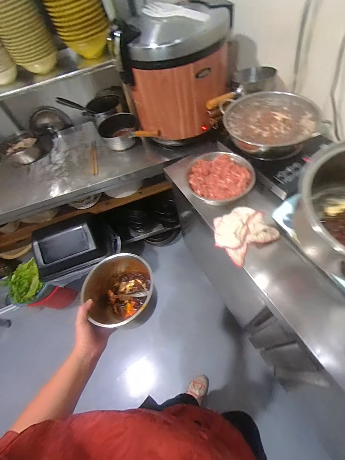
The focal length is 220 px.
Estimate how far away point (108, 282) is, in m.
0.486
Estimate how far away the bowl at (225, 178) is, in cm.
74.5
